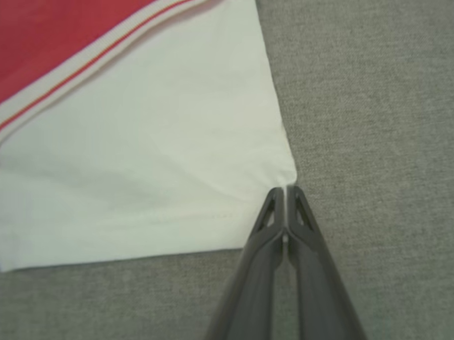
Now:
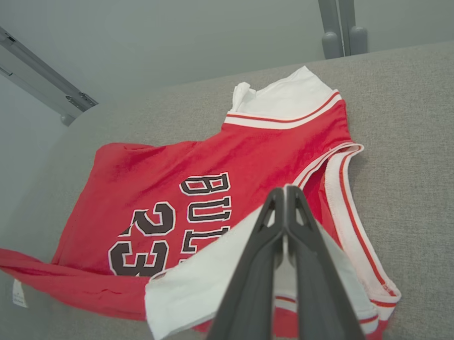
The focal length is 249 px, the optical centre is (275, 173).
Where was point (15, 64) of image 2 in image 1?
out of view
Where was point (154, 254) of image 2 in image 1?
out of view
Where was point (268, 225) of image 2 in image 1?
on the gripper
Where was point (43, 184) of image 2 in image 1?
out of view
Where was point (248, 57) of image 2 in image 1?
out of view
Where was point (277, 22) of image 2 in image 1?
out of view
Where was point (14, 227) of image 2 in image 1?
out of view
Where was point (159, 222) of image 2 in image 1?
out of view
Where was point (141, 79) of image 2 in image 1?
out of view
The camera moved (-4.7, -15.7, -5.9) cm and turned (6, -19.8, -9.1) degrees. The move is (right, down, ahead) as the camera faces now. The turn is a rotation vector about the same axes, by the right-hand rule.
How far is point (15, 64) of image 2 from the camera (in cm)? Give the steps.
Match in image 1: out of view, so can't triangulate
Depth by eye ~ 75.5 cm
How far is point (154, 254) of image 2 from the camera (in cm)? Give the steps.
Match in image 1: out of view, so can't triangulate
Depth by eye ~ 27.4 cm
